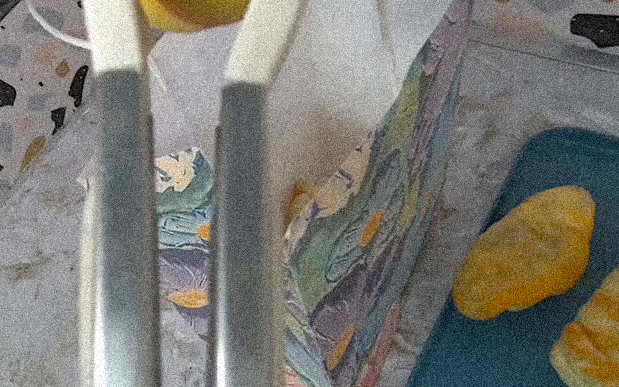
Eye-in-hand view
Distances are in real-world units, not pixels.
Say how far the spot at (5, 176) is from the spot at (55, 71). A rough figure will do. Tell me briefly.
Roughly 151 mm.
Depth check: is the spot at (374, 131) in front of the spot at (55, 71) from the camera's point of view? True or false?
True.
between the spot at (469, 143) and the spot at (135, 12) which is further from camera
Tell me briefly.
Looks like the spot at (469, 143).
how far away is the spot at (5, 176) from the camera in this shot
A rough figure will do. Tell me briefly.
I'd say 608 mm.
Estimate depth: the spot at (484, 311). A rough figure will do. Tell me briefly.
391 mm or so.
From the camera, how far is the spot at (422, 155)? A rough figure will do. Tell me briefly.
Around 270 mm.
